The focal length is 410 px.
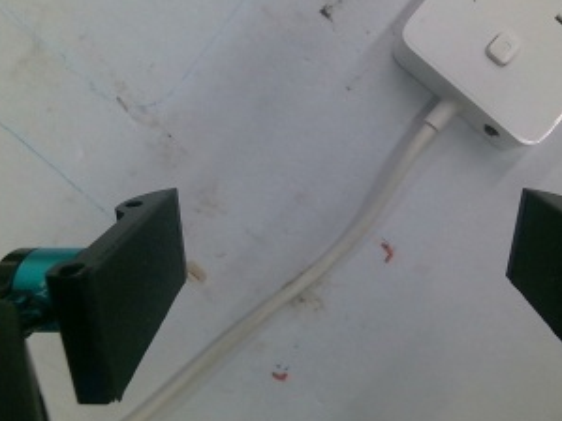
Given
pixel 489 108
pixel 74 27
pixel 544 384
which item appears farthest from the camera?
pixel 74 27

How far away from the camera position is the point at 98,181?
0.245m

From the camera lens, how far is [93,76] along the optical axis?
0.788ft

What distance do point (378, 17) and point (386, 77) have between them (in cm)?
3.2

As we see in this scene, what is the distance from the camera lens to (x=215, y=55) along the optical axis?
22.9 centimetres

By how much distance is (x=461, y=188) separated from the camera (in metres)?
0.216

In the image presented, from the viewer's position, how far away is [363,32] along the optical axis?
0.712ft

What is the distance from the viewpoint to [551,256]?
8.7cm

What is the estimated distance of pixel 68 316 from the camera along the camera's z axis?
70 millimetres

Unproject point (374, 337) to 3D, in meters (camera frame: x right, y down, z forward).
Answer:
(0.054, 0.072, 0.229)

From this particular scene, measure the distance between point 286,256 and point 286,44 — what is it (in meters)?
0.118

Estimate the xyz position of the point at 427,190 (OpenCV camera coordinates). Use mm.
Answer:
(80, -11, 218)

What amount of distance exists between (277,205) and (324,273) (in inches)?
1.82

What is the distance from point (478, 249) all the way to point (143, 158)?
0.195m

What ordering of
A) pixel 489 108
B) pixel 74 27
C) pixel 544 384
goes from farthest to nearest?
pixel 74 27
pixel 544 384
pixel 489 108

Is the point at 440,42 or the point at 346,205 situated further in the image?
the point at 346,205

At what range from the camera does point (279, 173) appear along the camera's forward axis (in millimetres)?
229

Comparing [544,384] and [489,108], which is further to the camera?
[544,384]

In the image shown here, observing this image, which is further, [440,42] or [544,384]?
[544,384]

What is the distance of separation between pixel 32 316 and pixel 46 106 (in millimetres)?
210

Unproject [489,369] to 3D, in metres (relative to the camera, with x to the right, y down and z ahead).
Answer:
(0.117, 0.090, 0.221)

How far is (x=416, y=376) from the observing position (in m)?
0.228

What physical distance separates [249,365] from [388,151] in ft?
0.481
